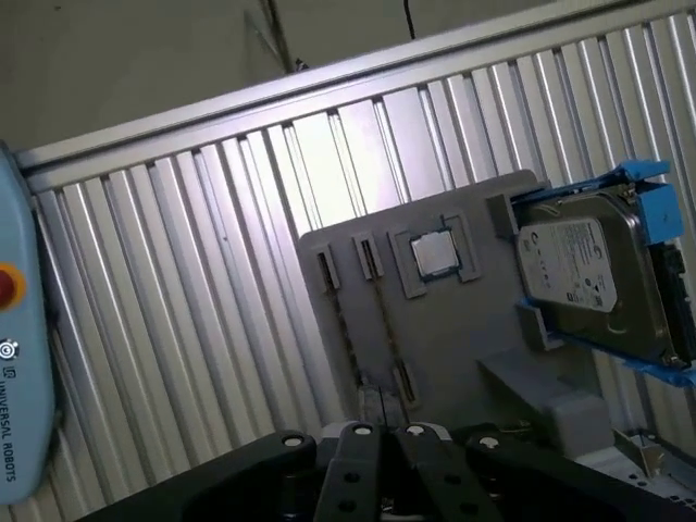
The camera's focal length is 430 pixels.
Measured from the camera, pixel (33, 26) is 44.1 inches away.
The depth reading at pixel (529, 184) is 14.1 inches.
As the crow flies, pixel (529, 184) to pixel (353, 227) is 5.9 inches.
